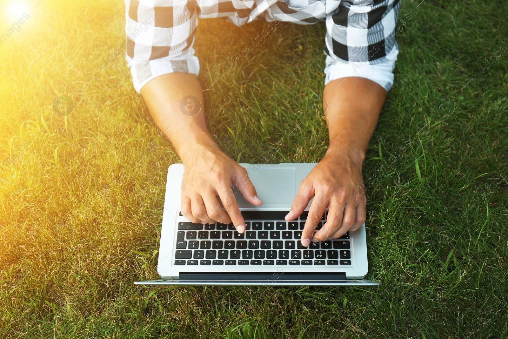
**The shirt cuff at pixel (362, 71) is bigger or the function key row is bigger?
[a] the shirt cuff
[b] the function key row**
[b] the function key row

**What's the z-distance of the laptop keyboard from the camera?
[a] 182.1 cm
[b] 66.0 cm
[c] 129.8 cm
[d] 92.5 cm**
[b] 66.0 cm

**Which measures more along its longest side: the laptop at pixel (258, 240) or the laptop keyboard?
[a] the laptop
[b] the laptop keyboard**
[a] the laptop

